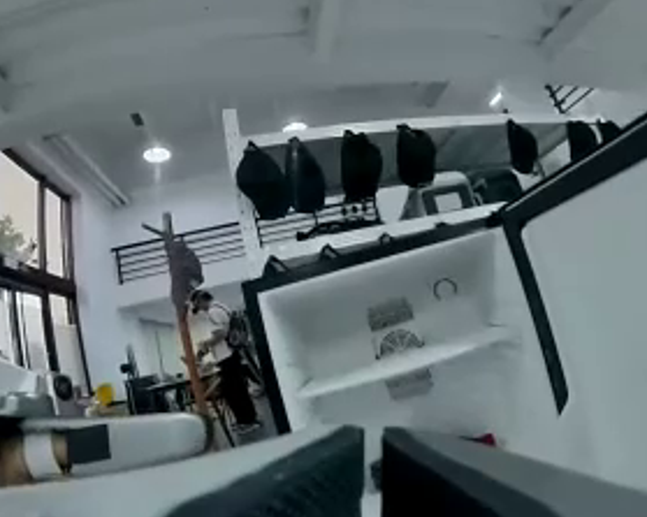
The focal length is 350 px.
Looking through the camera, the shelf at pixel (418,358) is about 21 inches away.
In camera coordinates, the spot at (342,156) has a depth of 48 inches.
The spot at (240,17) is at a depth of 69 inches.
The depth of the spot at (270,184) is 44 inches.
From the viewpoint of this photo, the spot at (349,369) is 27 inches away.
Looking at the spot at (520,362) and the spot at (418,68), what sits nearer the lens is the spot at (520,362).
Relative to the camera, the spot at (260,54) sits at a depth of 76 inches.
